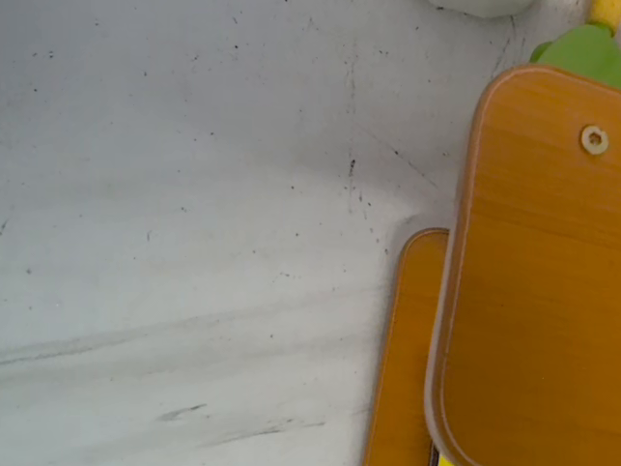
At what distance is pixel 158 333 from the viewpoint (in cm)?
28.5

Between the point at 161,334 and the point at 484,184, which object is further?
the point at 161,334

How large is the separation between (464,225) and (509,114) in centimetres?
2.9

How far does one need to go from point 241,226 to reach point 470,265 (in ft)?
0.539

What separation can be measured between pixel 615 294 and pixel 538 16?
22.4 centimetres

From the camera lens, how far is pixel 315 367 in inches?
11.07

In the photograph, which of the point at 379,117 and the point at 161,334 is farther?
the point at 379,117

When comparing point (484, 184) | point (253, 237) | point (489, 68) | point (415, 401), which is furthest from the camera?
point (489, 68)

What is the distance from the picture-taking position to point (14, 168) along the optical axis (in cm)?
30.2

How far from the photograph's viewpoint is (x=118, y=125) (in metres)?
0.308

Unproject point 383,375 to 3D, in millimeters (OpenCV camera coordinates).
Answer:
(31, 56, 273)

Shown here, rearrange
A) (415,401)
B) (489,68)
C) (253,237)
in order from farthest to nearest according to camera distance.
(489,68)
(253,237)
(415,401)

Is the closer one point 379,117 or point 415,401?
point 415,401

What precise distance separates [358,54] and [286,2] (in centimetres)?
3.8

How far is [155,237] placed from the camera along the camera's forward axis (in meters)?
0.295

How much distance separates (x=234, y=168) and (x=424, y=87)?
0.093 meters

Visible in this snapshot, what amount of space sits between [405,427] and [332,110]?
137mm

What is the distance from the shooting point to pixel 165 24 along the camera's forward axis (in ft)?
1.052

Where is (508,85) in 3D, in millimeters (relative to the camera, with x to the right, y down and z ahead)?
(48, -34, 157)

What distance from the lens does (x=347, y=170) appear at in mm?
304

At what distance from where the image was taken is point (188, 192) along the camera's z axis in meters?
0.301

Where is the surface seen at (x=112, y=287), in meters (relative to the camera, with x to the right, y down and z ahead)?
(-0.072, 0.022, 0.290)

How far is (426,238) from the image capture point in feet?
0.940
